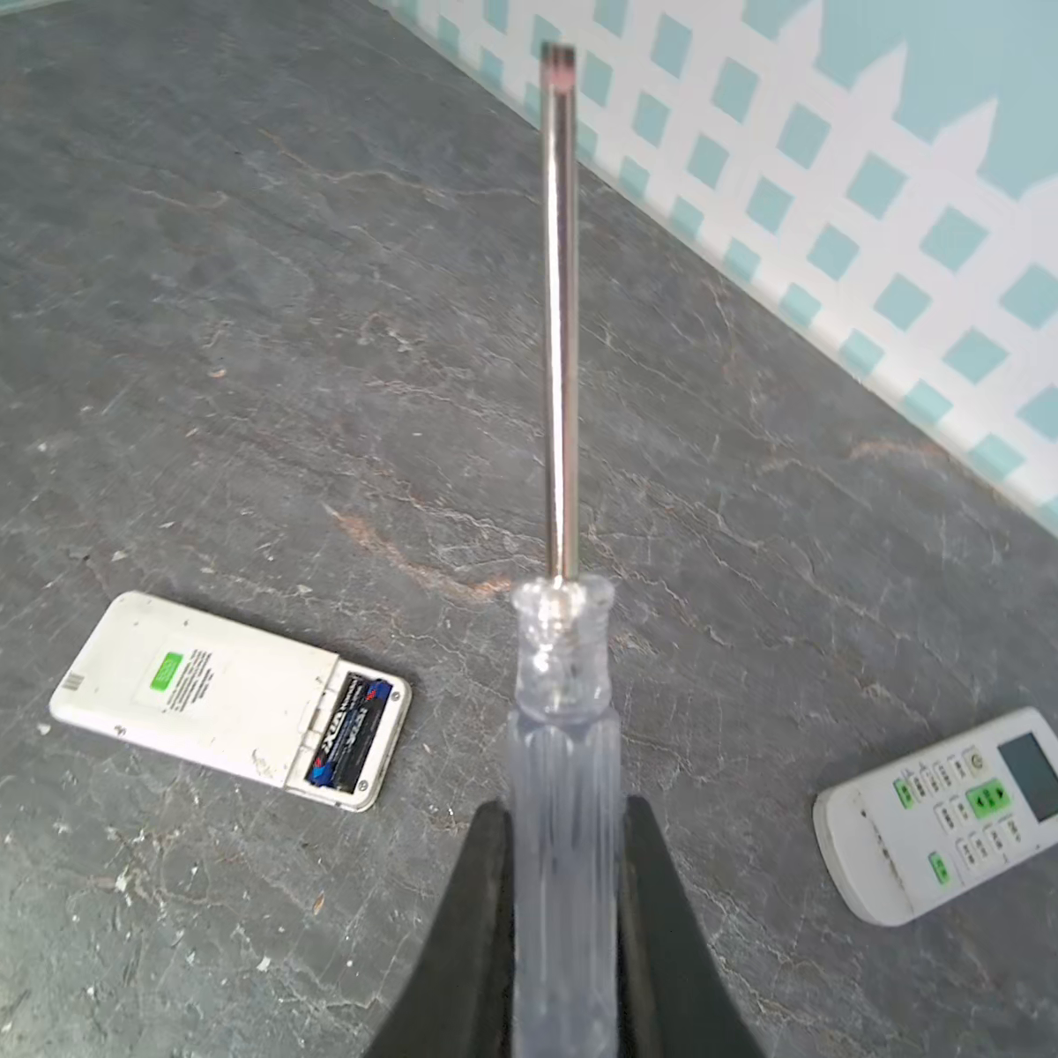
**how long is the thing, the remote control
[cm] Answer in a sentence.**
The estimated length of the remote control is 14.0 centimetres.

**In three-dimensional space, how far apart are the remote control at (228,702) and the batteries at (352,733) (cm)? Answer in a sentence.**
The real-world distance between the remote control and the batteries is approximately 5.4 centimetres.

